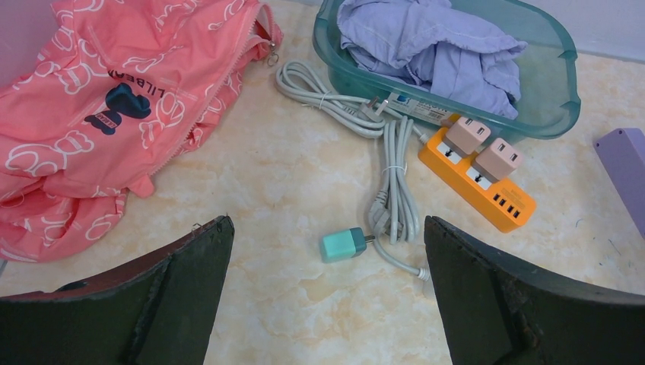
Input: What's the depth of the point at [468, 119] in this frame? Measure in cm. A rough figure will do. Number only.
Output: 40
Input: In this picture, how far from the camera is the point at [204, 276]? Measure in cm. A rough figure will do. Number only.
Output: 11
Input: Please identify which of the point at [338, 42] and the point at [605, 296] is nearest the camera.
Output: point at [605, 296]
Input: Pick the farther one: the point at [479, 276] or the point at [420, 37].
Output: point at [420, 37]
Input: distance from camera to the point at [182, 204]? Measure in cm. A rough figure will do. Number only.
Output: 38
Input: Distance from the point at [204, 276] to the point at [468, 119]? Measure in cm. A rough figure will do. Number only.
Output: 37
